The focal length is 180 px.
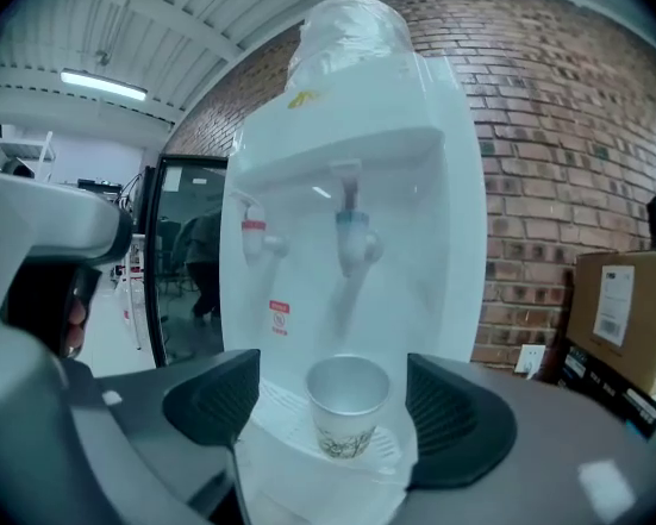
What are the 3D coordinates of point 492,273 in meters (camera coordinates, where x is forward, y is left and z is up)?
(0.371, -0.431, -0.025)

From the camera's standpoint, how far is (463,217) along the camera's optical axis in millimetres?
101

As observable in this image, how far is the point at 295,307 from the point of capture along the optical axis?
0.20m

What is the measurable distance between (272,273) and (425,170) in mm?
193

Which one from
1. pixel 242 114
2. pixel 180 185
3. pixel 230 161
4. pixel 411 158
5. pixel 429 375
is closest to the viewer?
pixel 429 375

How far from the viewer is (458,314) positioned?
0.11 m

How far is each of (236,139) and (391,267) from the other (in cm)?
26.8

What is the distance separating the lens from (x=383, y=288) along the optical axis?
0.507ft

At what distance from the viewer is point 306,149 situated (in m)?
0.15

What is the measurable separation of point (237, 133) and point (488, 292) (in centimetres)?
64.2

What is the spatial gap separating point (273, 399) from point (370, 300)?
18.4 centimetres

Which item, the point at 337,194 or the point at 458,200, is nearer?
the point at 458,200

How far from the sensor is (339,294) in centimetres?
17.6

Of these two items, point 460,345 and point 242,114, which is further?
point 242,114

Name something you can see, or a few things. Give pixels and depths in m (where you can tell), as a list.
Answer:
- cup (349, 406)
- blue tap (355, 236): 0.119 m

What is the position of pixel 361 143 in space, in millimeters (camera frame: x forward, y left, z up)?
(134, -27, 100)

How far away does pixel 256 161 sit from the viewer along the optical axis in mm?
190

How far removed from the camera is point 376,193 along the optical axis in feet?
0.49
